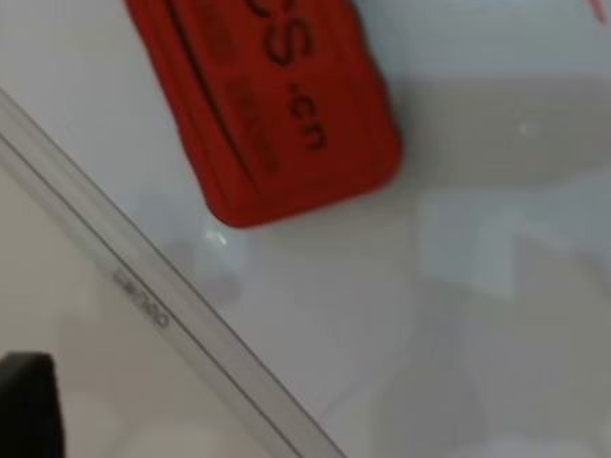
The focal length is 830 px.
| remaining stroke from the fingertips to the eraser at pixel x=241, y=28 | 12.3 cm |
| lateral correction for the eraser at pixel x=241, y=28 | left |
